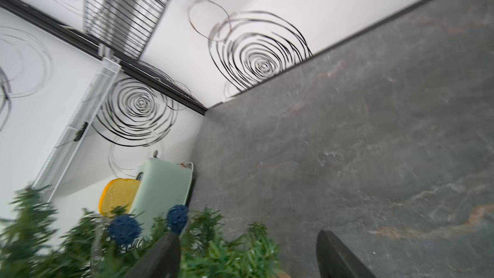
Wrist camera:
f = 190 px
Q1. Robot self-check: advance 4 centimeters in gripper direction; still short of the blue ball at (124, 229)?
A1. Yes

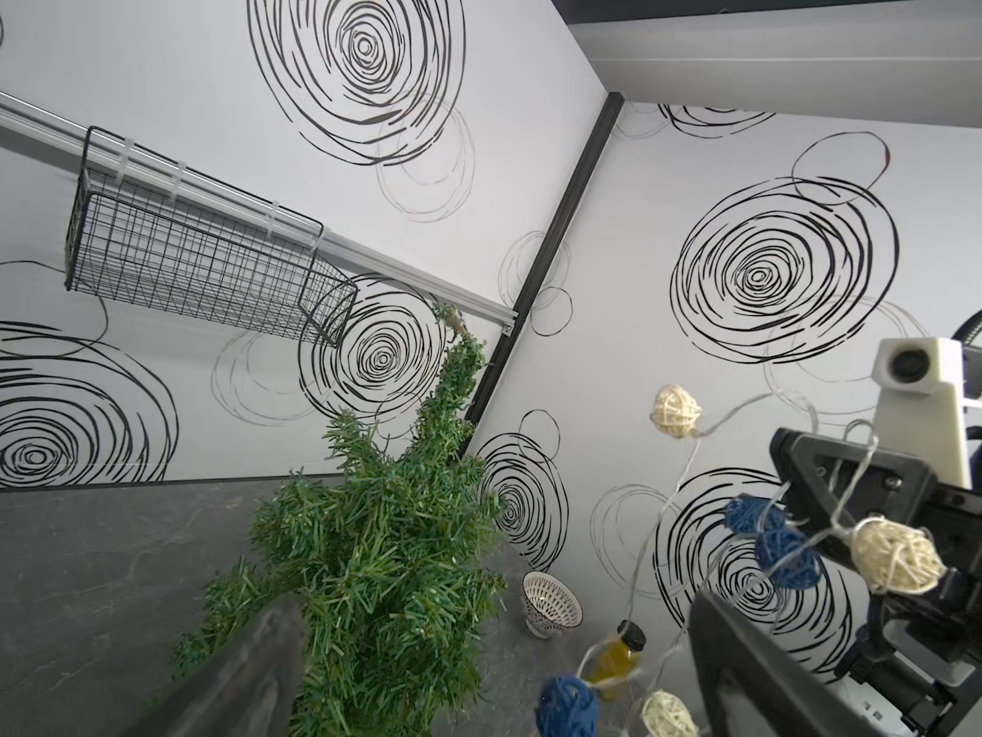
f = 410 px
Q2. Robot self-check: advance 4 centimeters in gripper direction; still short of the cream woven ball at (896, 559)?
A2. Yes

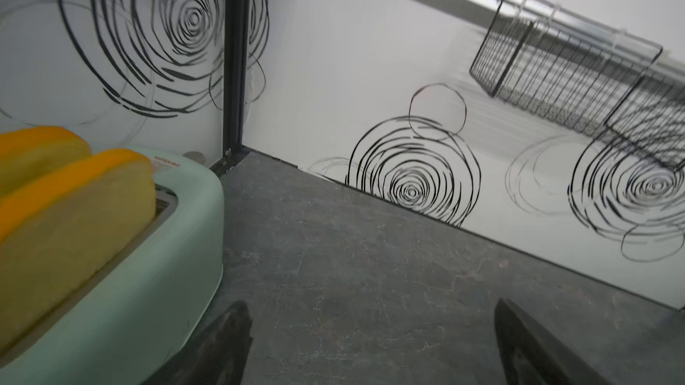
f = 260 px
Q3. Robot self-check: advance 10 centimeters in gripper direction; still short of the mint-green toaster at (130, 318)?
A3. No

